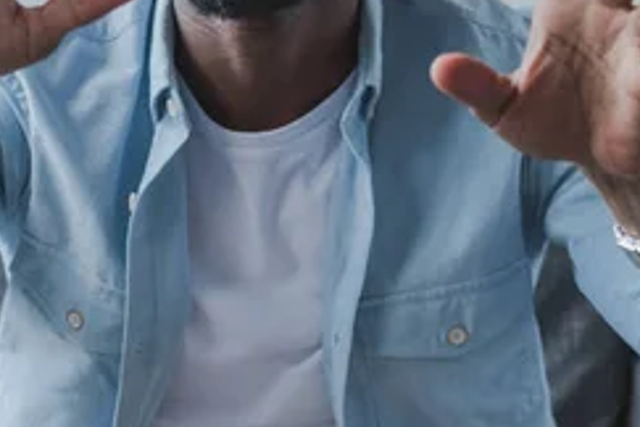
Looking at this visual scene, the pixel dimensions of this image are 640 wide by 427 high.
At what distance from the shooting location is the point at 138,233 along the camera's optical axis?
5.75 ft

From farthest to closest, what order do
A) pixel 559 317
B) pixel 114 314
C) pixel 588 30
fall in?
pixel 559 317
pixel 114 314
pixel 588 30

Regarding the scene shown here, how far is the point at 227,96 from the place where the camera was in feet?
5.96

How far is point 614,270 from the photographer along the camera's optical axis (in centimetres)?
174

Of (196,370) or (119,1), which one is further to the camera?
(196,370)

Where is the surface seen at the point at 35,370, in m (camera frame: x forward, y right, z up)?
(1.80, -0.23, -0.13)

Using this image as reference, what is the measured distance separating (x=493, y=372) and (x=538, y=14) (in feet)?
1.50

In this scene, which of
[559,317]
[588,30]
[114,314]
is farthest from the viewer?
[559,317]

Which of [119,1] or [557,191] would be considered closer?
[119,1]

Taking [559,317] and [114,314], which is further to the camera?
[559,317]

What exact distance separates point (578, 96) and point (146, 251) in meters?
0.46

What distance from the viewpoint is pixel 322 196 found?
179 cm

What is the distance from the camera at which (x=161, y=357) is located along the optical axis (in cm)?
175

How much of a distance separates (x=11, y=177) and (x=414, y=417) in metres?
0.38

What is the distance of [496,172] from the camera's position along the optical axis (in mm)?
1799

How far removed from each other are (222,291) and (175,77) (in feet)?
0.58

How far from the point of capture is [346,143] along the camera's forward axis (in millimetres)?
1778

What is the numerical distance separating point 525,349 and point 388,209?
0.16 meters

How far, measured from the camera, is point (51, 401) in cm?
178

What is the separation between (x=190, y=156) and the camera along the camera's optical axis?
1807 mm

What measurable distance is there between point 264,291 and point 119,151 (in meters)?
0.16

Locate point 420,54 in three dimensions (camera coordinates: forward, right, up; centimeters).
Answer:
(185, 8, 13)

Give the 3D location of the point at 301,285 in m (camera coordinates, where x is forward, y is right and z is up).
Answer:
(1.77, -0.01, -0.06)
